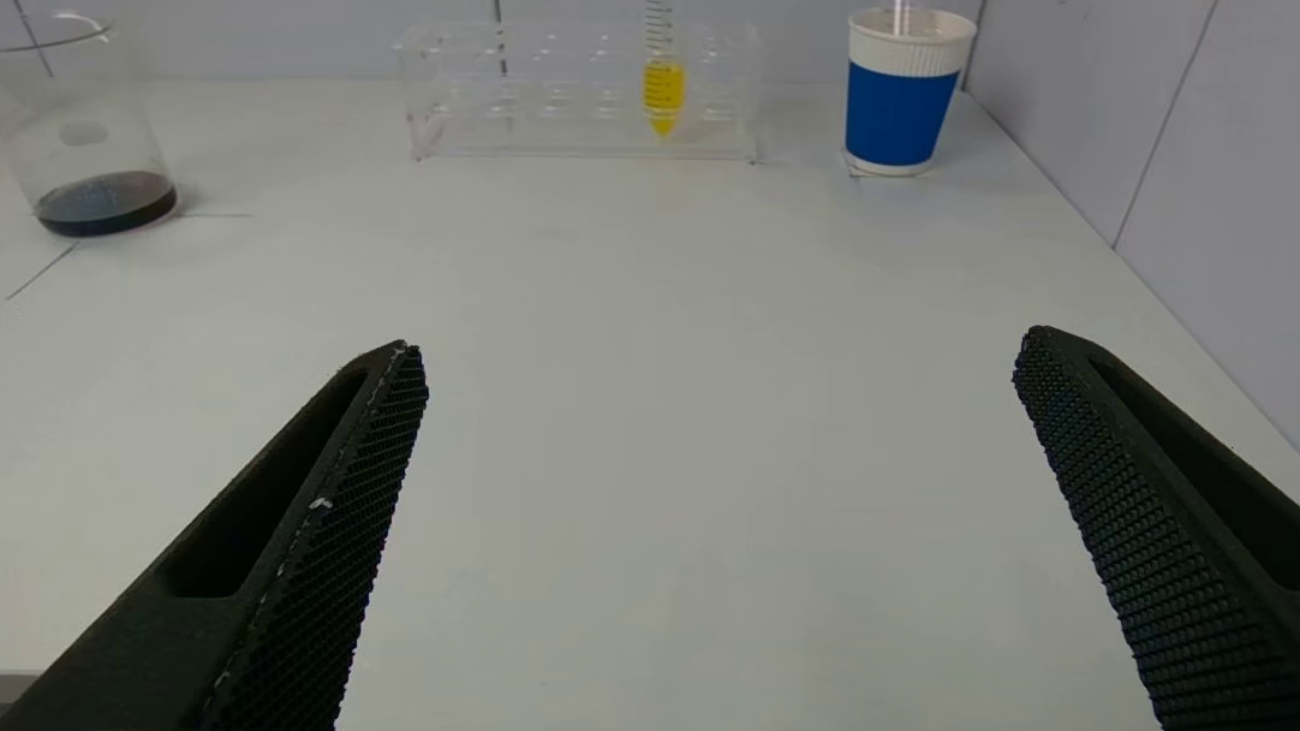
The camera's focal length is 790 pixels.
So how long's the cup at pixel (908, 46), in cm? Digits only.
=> 10.7
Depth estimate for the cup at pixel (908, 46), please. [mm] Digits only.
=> 460
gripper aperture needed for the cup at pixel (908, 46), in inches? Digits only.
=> 2.5
